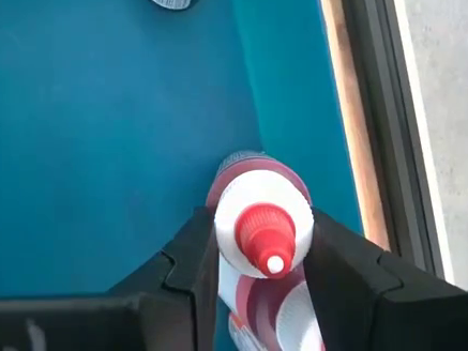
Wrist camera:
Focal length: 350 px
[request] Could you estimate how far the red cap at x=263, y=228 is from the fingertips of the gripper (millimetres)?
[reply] 26 mm
